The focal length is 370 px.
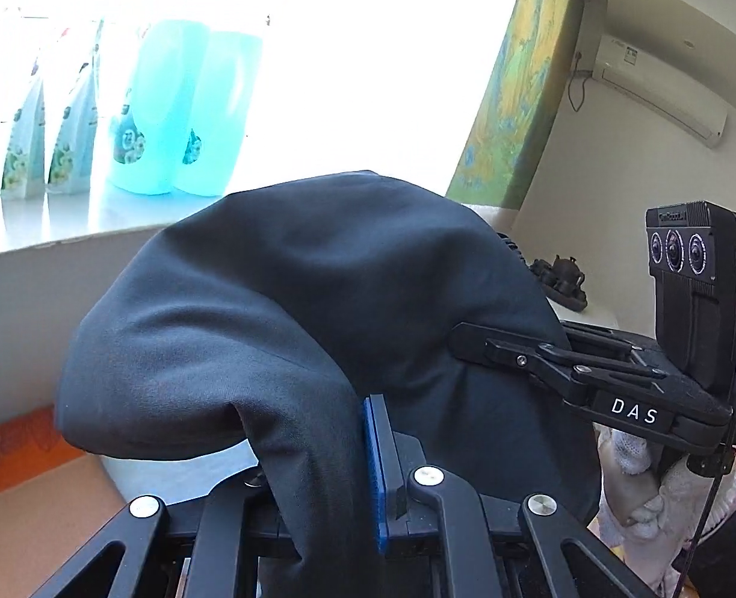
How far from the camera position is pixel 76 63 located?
18.2 centimetres

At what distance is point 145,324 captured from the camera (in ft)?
0.289

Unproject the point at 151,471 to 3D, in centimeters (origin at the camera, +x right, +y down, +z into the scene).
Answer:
(-16.1, 12.9, 22.2)

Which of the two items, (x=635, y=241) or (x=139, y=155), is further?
(x=635, y=241)

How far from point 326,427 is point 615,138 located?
2206 millimetres

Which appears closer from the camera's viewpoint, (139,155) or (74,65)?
(74,65)

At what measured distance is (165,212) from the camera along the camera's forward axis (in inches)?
11.37

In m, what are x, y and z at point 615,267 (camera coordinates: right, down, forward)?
(1.258, -0.170, 1.568)

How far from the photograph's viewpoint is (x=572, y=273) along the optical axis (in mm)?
977

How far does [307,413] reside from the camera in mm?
83

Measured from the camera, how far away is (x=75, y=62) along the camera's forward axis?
18.1 cm

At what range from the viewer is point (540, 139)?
4.699 feet

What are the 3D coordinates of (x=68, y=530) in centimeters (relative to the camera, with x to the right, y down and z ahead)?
(-21.3, 16.6, 15.9)

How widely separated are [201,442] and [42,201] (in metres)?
0.299

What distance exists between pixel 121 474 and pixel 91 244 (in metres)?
0.176

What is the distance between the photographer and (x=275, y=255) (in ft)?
0.447

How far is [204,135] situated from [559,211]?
177.6 centimetres

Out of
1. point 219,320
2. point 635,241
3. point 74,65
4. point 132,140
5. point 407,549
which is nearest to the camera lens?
point 407,549

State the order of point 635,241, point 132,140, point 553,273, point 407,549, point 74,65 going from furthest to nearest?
point 635,241, point 553,273, point 132,140, point 74,65, point 407,549

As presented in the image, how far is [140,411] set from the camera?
0.072m

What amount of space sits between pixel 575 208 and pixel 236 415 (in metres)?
1.954

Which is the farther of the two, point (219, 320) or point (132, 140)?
point (132, 140)

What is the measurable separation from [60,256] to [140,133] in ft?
0.493
